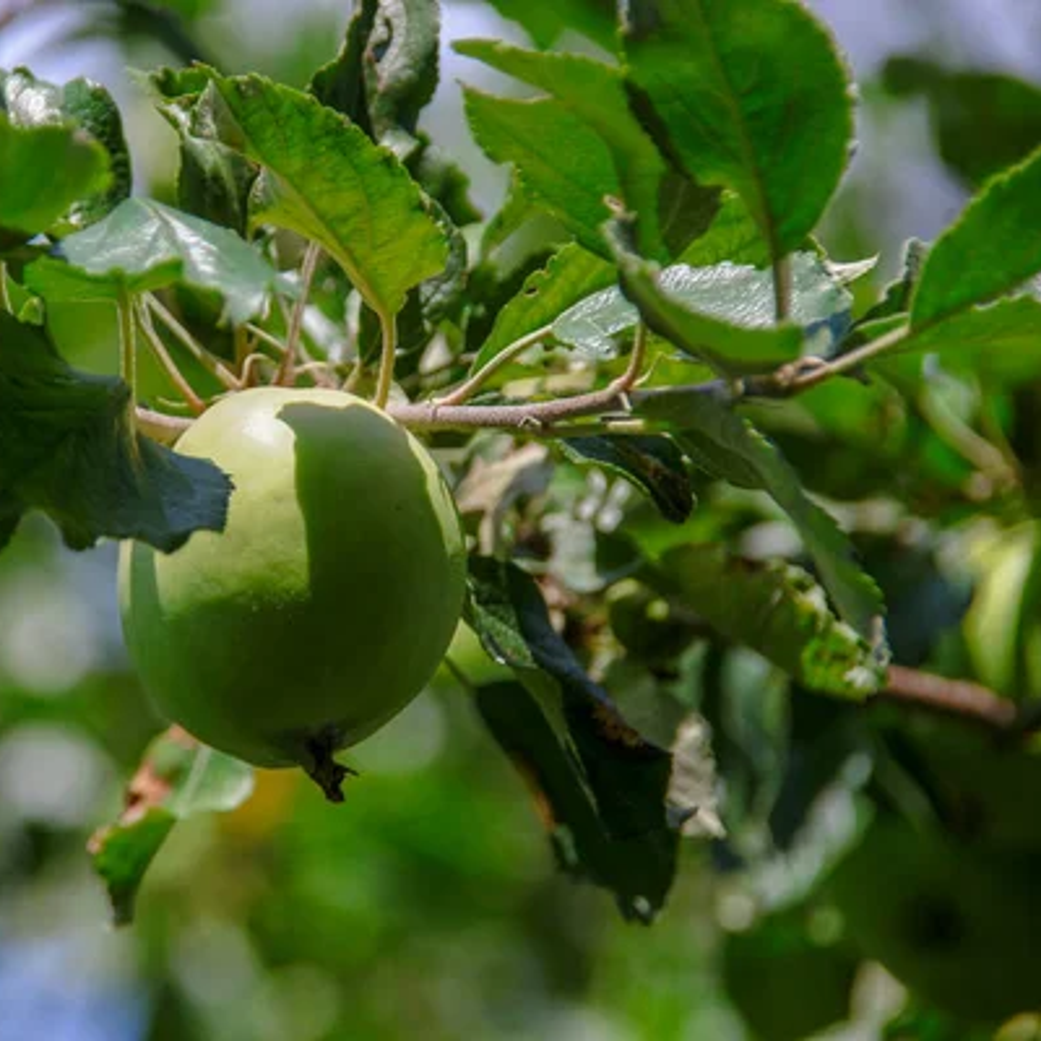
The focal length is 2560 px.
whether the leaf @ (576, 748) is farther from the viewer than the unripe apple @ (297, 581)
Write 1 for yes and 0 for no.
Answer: 1
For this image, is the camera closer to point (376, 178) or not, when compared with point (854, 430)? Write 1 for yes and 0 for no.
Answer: 1
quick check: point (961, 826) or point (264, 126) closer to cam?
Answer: Point (264, 126)
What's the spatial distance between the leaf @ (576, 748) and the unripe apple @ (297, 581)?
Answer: Approximately 85mm
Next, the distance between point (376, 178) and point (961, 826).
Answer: Approximately 268mm
